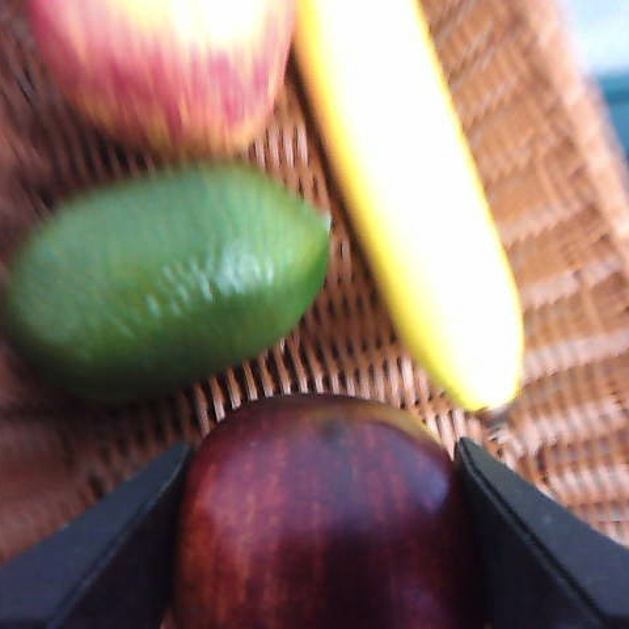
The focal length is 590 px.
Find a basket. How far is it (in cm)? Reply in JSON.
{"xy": [603, 328], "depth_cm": 17.3}
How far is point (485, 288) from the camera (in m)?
0.168
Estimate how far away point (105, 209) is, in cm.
13.9
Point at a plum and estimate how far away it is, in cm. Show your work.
Position in the image: (324, 519)
Edge pixels: (181, 511), (467, 511)
Size in pixels = 467 - 181 = 286 px
True size ~ 4.9 cm
Distance from the camera = focal length * true size / size in pixels = 590 * 4.9 / 286 = 10.1 cm
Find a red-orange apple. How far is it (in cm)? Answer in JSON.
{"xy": [165, 59], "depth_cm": 14.3}
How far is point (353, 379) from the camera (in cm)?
19.7
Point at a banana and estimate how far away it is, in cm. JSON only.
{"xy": [416, 198], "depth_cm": 17.1}
